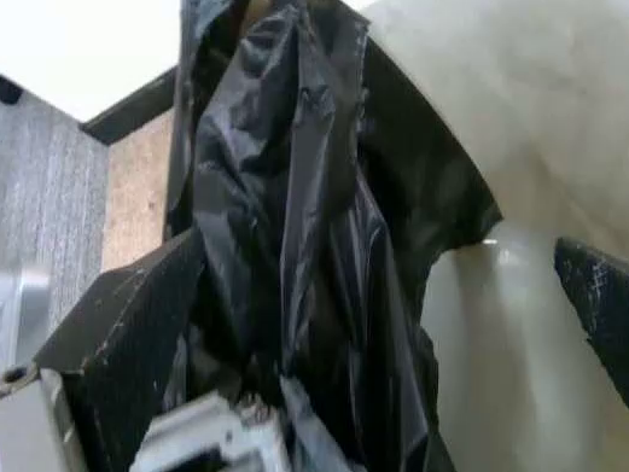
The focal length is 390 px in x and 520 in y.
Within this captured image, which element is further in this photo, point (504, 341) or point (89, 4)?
point (89, 4)

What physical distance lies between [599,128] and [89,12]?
1.927 feet

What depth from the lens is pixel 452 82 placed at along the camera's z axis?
0.728 feet

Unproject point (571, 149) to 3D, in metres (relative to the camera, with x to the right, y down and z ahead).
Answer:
(0.148, -0.038, 0.219)

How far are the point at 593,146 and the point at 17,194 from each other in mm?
1053

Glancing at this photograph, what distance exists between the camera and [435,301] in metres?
0.41

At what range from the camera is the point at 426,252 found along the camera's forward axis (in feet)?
1.28

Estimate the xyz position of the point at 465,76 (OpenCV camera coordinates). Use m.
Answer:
(0.084, -0.067, 0.215)

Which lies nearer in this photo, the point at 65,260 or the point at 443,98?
the point at 443,98

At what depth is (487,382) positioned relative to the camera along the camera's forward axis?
1.209 ft

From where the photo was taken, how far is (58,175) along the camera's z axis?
32.50 inches

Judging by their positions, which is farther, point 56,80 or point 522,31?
point 56,80

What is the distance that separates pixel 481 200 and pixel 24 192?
0.94 metres

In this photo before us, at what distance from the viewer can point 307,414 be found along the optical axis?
0.15m

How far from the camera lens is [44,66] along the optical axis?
60.3 centimetres

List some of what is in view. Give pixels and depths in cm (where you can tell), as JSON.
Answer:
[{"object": "bin wall", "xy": [577, 156], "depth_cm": 21.9}, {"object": "hanging film", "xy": [300, 254]}]

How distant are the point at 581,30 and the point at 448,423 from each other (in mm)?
299

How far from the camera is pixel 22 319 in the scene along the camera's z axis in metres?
0.13
